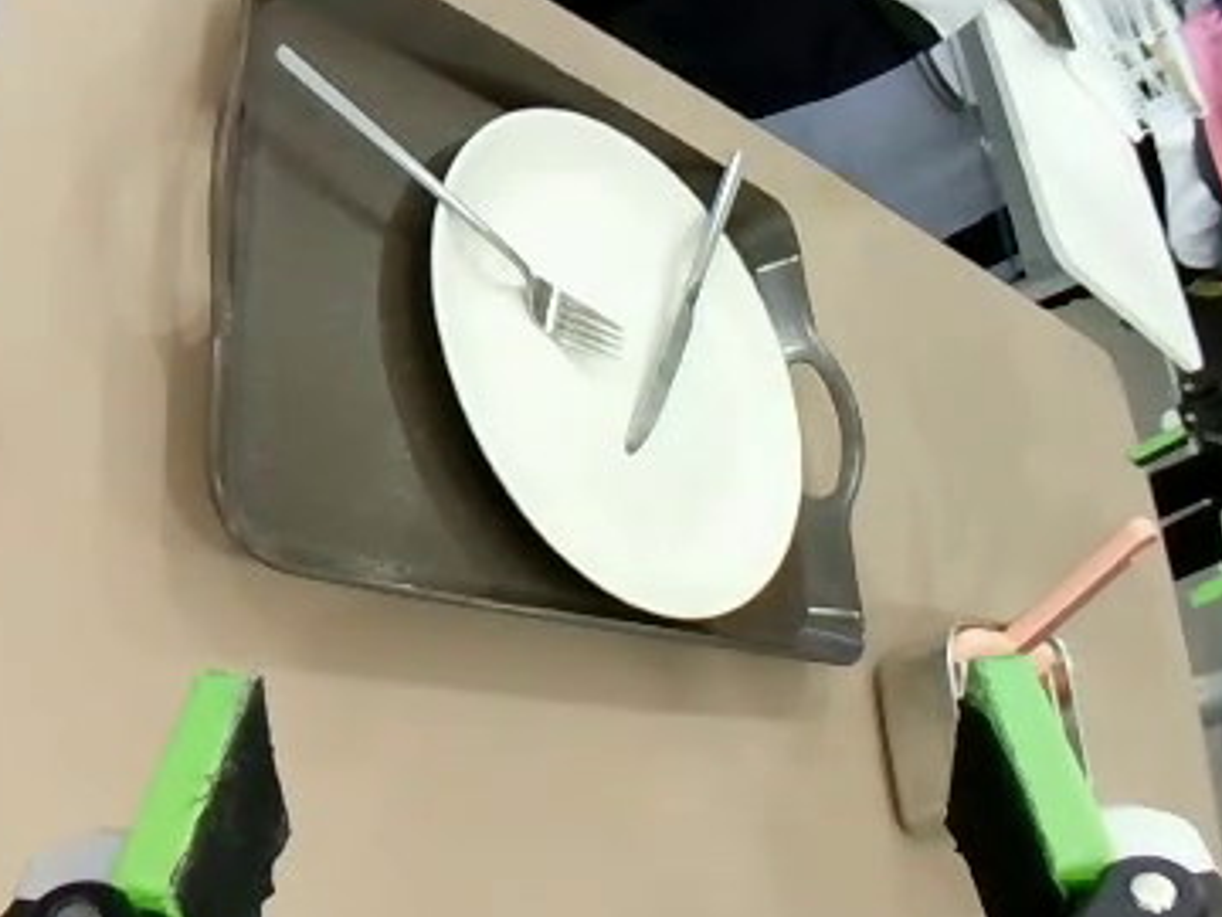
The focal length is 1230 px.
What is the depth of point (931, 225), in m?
3.457
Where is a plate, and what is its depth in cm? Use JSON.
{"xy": [680, 524], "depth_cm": 56.8}
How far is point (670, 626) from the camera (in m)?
0.559
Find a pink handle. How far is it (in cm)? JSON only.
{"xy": [1138, 531], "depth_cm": 66.0}
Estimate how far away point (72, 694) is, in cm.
34.5
